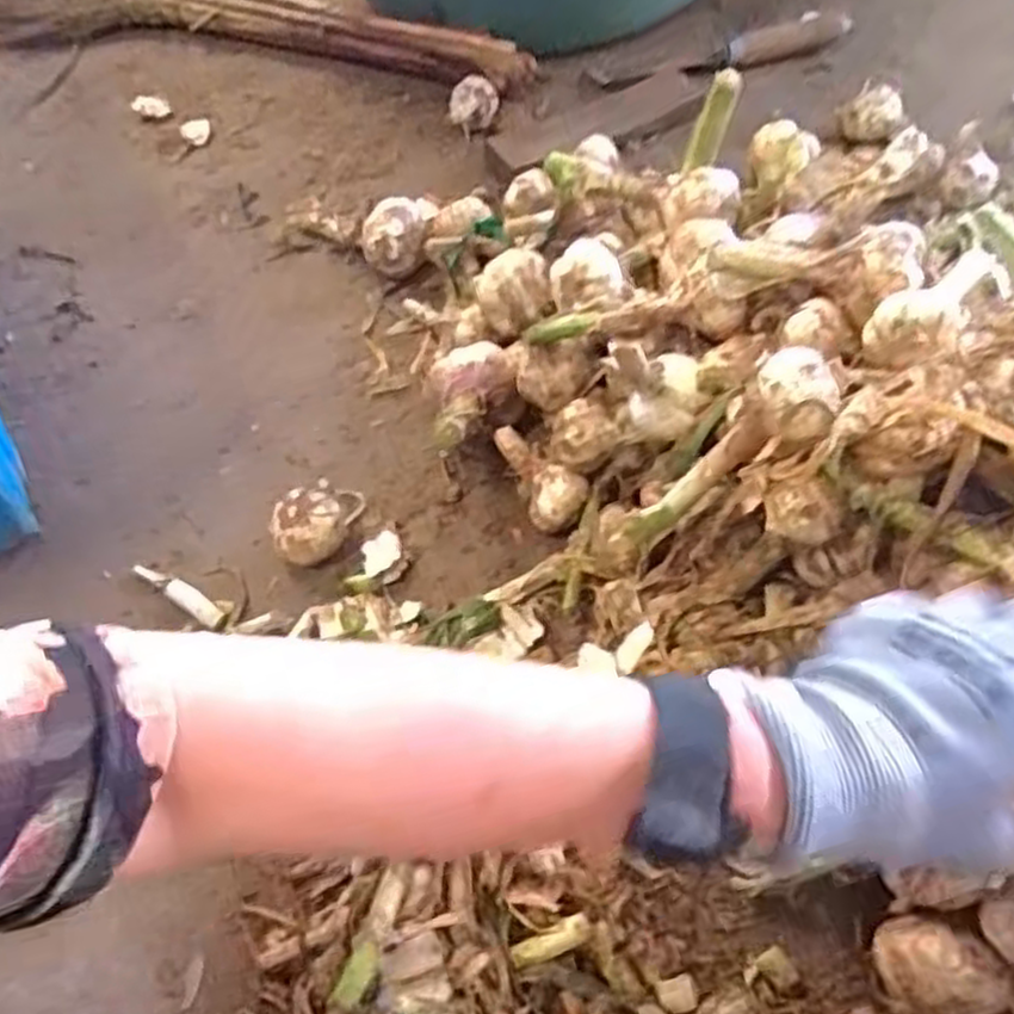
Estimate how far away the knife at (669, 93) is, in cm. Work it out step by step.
Edges: (494, 167), (850, 18)
Physical span parallel to the image plane ≈ 37.1 cm
Span in pixels = √((850 − 494)² + (167 − 18)²) = 386 px
Focal length ≈ 900 px
Depth = focal length × physical span ÷ span in pixels = 900 × 37.1 ÷ 386 = 86.5 cm
